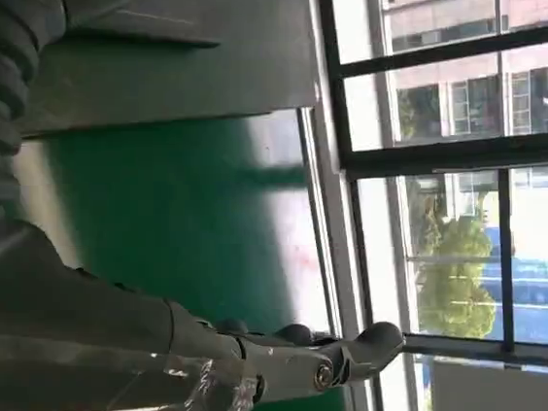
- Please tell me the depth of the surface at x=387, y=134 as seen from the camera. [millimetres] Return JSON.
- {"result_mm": 2529}
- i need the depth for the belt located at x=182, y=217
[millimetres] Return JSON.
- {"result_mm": 549}
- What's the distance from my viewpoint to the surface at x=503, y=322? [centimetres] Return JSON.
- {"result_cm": 236.4}
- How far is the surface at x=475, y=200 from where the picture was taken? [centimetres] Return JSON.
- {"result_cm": 233.1}
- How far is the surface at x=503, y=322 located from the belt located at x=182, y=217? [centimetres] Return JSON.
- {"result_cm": 243.2}
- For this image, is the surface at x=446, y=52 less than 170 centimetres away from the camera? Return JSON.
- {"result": false}
